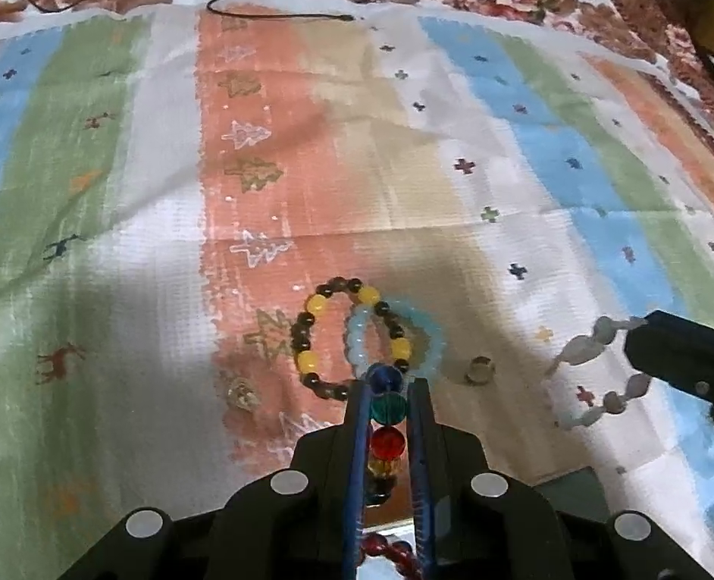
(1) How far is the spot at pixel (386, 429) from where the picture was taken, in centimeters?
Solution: 11.7 cm
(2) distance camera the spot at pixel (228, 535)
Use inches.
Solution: 2.5 in
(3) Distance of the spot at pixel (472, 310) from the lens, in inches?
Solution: 12.8 in
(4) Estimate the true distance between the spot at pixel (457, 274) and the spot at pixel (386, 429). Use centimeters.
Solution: 23.9 cm
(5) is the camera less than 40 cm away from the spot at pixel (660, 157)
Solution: no
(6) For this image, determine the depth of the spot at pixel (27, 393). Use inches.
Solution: 8.8 in
